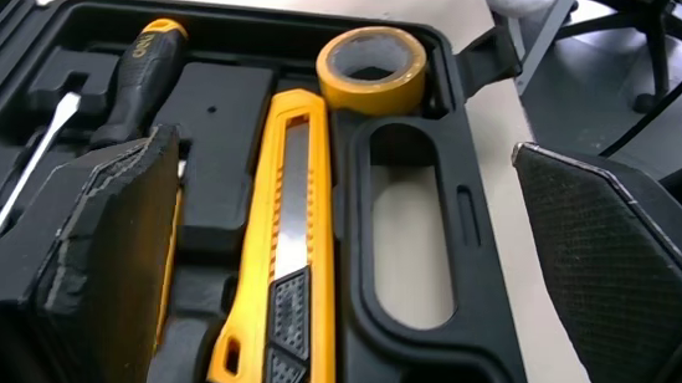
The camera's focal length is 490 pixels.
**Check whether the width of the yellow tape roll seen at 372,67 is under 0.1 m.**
yes

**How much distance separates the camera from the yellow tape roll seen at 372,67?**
0.208 m

